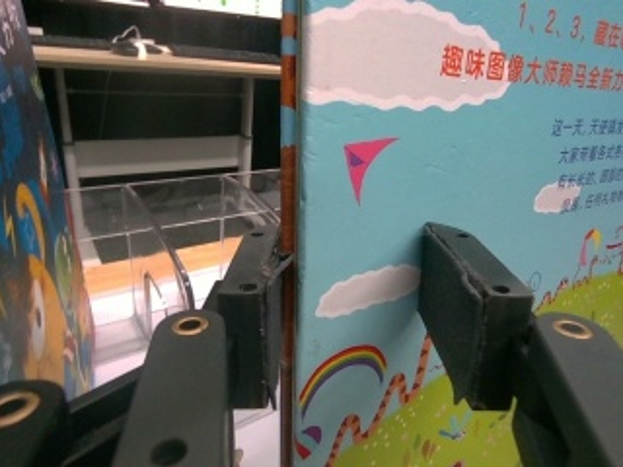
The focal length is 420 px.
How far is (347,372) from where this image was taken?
0.101 metres

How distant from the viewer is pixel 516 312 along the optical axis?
72mm

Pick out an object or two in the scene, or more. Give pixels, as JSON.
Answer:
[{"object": "clear rack", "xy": [164, 234]}]

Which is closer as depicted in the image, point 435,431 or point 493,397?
point 493,397

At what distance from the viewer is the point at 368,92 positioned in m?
0.081

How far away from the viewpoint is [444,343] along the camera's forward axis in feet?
0.291

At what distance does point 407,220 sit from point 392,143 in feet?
0.062

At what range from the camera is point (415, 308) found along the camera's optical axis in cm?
11.2

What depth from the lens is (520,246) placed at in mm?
148

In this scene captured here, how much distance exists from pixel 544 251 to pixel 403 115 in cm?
10.8

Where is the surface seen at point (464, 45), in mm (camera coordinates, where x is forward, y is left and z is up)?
(90, -33, 40)

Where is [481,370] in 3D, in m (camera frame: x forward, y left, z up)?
(0.075, -0.030, -0.024)

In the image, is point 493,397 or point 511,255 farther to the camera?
point 511,255

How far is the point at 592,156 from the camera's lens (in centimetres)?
15.8

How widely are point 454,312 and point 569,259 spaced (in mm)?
122

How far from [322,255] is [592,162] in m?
0.132

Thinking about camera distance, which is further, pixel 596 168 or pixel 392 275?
pixel 596 168

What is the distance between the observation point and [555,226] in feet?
0.529
